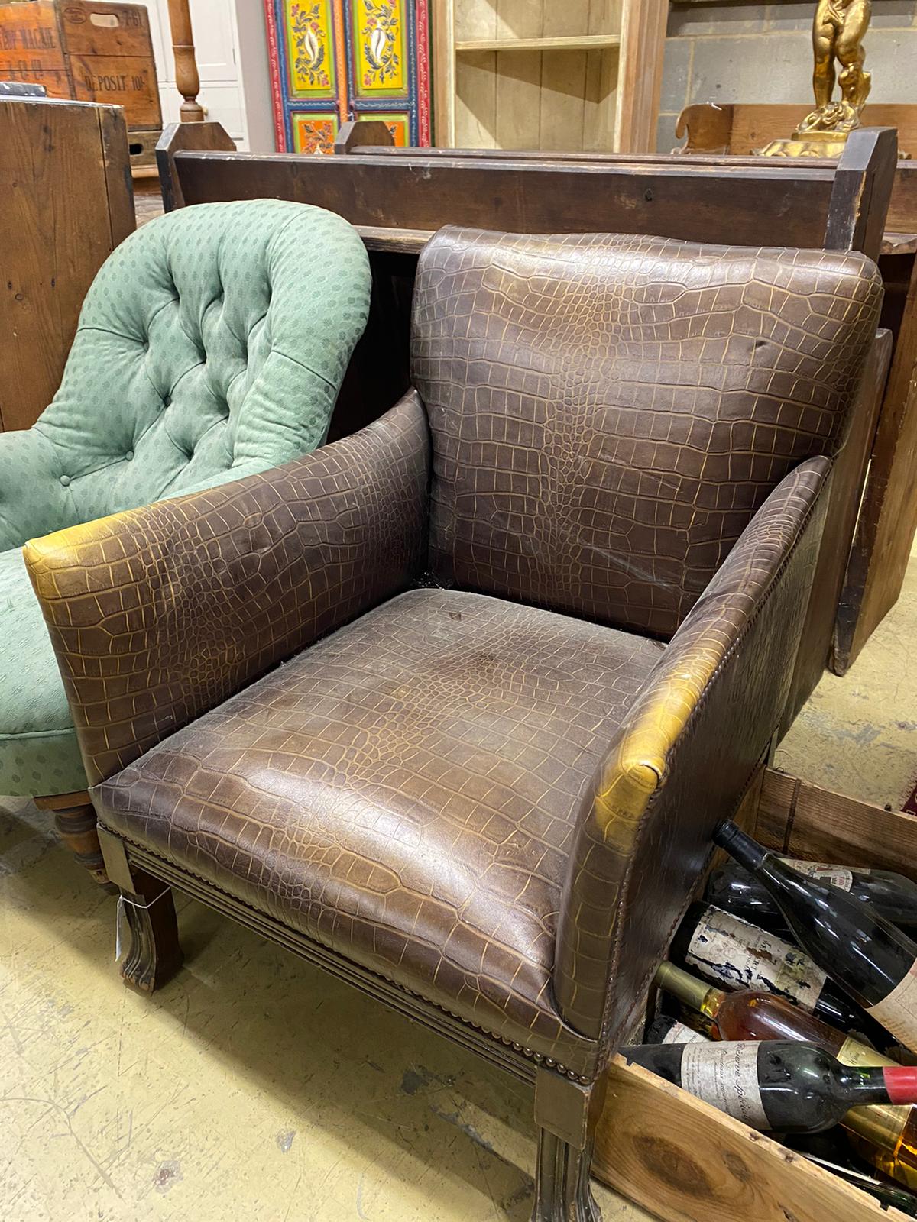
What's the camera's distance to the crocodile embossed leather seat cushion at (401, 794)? Around 120.9 cm.
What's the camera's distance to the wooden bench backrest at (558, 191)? Around 175.7 cm.
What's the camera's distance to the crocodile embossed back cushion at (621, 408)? Around 143.2 cm.
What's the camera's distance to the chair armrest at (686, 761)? Around 105.3 cm.
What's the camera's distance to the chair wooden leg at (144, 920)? Around 146.5 cm.
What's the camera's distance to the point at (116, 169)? Around 196.7 cm.
